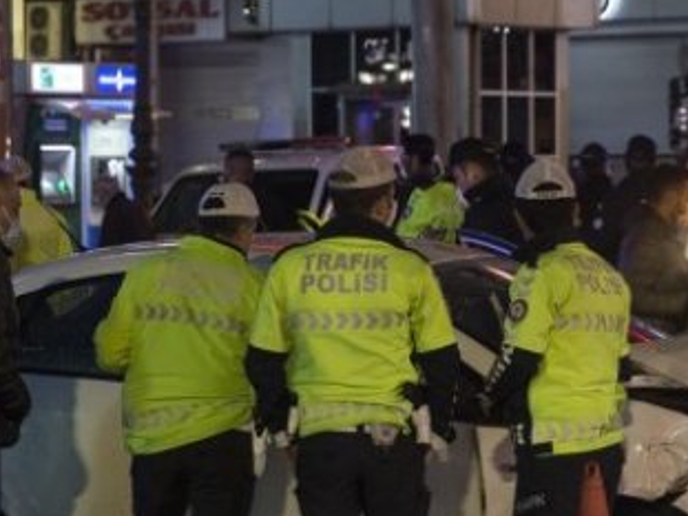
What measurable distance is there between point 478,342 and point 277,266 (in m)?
1.19

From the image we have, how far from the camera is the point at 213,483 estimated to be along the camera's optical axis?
307 inches

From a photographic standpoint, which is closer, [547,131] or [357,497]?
[357,497]

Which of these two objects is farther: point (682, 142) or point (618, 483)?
point (682, 142)

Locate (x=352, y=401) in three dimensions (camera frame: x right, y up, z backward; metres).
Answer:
(0.03, -0.43, -7.27)

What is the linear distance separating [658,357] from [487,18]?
21677 millimetres

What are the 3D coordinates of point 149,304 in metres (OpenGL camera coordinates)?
(-0.62, -0.15, -7.81)

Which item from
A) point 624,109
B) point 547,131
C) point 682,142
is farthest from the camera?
point 624,109

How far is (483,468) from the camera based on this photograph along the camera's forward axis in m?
8.16

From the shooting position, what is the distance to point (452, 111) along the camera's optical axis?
21.0 m

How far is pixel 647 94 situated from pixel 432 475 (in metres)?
34.8

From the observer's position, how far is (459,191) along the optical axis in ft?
47.1

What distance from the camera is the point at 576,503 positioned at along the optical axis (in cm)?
742

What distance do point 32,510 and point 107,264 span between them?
936 millimetres

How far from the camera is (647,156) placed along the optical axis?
16666mm

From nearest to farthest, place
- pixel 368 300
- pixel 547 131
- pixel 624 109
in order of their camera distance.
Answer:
pixel 368 300, pixel 547 131, pixel 624 109

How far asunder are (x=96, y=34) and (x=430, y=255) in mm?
36293

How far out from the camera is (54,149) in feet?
110

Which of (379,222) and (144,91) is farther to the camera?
(144,91)

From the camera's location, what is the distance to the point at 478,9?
29.6 m

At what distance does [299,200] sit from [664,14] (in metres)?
26.3

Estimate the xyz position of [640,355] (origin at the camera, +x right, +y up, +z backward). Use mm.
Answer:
(1032, -339, -8463)

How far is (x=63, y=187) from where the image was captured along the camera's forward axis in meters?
33.6
